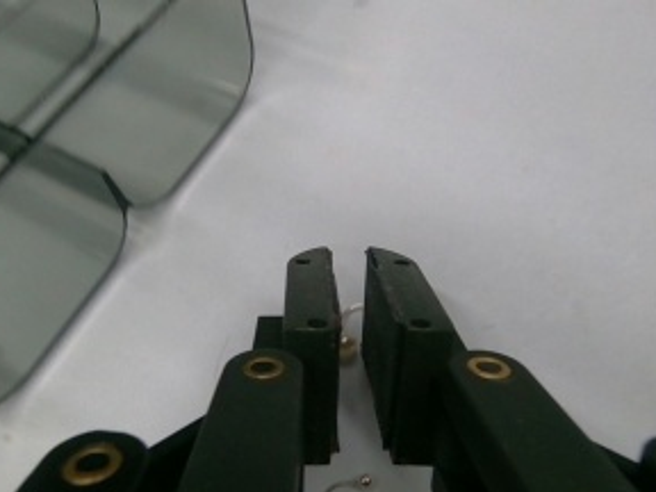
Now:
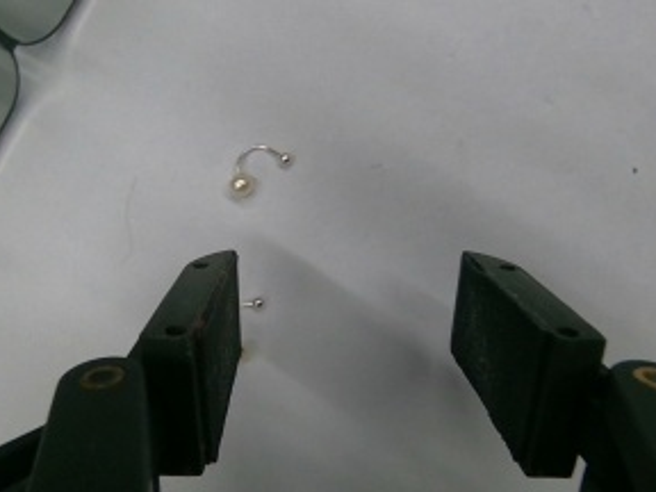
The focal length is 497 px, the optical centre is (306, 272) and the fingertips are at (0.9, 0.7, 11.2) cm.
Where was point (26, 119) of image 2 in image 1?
[122, 277]
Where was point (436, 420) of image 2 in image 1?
out of view
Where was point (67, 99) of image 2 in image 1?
[165, 258]
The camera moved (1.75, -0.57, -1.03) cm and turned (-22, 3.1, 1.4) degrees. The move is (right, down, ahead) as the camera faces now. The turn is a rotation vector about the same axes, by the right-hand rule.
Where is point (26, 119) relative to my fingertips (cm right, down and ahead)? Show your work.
Match in image 1: (122, 277)
Lens distortion: small
With the camera's turn undone = (122, 277) rotated by (22, -3.1, -1.4) degrees = (73, 80)
Parallax in x = 73 - 26 = 47 px
Pixels from centre = 73 - 306 = -233 px
Depth = (focal length · move right - pixels from centre · move ahead) / parallax = (497 · 1.75 - (-233) · (-1.03)) / 47 = (869.75 - 239.99) / 47 = 629.76 / 47 = 13.4 cm
Right of the camera = (x - centre x) · depth / focal length = (26 - 306) · 13.4 / 497 = -7.5 cm
Down from the camera = (y - centre y) · depth / focal length = (119 - 272) · 13.4 / 497 = -4.1 cm
From the fingertips = (right, down, depth) - fingertips = (-7.5, -4.1, 13.4) - (0.9, 0.7, 11.2) = (-8.4, -4.8, 2.2) cm
Would closing now pinch that exact spot? no
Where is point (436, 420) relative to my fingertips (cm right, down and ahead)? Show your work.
Match in image 1: out of view, so can't triangulate
Estimated depth ≈ 11.9 cm
Right of the camera = (x - centre x) · depth / focal length = (436 - 306) · 11.9 / 497 = 3.1 cm
Down from the camera = (y - centre y) · depth / focal length = (420 - 272) · 11.9 / 497 = 3.5 cm
From the fingertips = (right, down, depth) - fingertips = (3.1, 3.5, 11.9) - (0.9, 0.7, 11.2) = (2.2, 2.8, 0.7) cm
Would closing now pinch that exact spot? no
